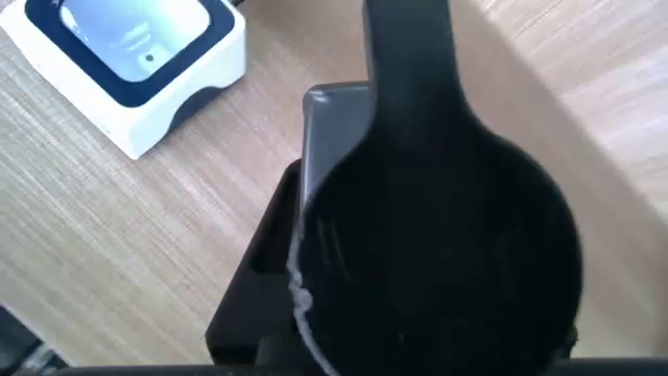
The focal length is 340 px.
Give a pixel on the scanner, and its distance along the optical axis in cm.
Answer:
[124,52], 21.2 cm

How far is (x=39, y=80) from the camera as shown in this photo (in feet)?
0.807

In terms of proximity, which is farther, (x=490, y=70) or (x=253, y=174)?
(x=490, y=70)

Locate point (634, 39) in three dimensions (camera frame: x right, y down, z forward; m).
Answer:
(0.270, -0.131, 0.302)

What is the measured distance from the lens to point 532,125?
0.403 metres

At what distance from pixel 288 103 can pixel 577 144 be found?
0.349m

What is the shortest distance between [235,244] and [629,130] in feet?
1.358

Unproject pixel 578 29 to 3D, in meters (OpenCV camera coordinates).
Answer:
(0.238, -0.150, 0.326)

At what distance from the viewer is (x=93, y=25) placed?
0.209 metres

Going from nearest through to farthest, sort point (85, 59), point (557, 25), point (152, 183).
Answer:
point (85, 59)
point (152, 183)
point (557, 25)

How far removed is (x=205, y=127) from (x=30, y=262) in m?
0.148

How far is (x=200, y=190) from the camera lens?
268mm

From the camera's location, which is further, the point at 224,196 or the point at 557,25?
the point at 557,25

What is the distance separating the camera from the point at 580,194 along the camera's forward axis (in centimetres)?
40.7

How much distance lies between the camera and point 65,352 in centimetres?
22.3

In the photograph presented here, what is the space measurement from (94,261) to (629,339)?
1.719 feet

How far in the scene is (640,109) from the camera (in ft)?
1.102

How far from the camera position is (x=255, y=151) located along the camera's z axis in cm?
28.8
